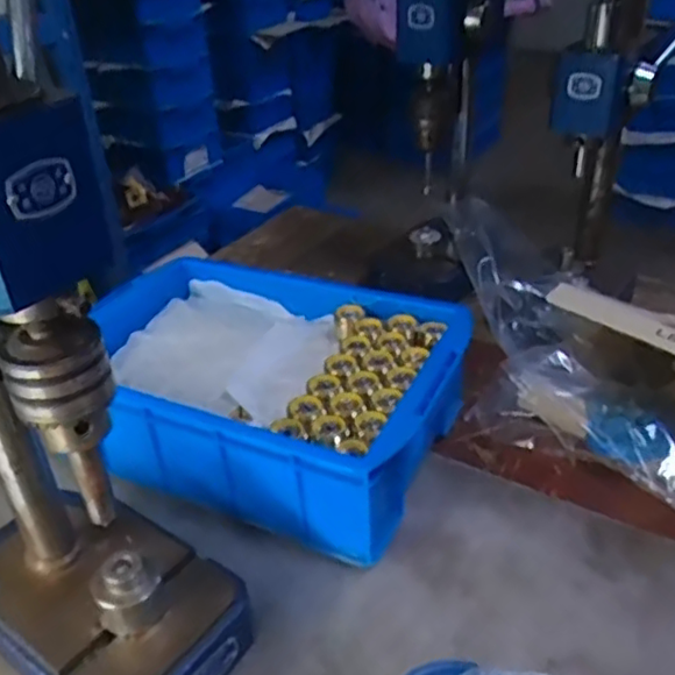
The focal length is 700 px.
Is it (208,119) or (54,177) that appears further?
(208,119)

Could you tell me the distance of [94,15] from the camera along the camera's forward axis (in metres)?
1.599

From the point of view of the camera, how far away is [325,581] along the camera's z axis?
1.775 feet

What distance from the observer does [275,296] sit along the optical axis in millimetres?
736

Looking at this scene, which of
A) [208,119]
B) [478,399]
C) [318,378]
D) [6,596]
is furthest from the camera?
[208,119]

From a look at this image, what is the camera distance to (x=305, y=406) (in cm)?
56.2

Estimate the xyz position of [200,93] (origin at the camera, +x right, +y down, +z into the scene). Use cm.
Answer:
(-35.6, -63.5, 183.6)

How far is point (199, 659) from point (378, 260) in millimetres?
617

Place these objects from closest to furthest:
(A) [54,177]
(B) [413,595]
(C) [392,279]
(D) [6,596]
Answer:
(A) [54,177] < (D) [6,596] < (B) [413,595] < (C) [392,279]

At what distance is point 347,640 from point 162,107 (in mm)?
1552

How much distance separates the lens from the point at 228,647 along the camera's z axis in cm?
46.9

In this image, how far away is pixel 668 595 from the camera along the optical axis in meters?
0.517

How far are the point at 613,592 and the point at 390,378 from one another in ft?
0.765

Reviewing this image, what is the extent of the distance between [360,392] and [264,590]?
16.9 cm

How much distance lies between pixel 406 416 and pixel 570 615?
7.28 inches

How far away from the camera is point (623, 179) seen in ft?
7.064

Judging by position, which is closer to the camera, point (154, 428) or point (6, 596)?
point (6, 596)

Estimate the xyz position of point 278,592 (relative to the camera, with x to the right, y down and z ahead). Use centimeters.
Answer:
(-4.4, 19.2, 53.1)

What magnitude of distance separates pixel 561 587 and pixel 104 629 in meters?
0.329

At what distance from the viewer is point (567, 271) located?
79.9 cm

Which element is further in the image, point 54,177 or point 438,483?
point 438,483

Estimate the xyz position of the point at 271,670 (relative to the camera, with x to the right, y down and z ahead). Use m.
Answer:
(-0.045, 0.229, 0.484)

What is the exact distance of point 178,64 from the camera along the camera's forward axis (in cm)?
177.2
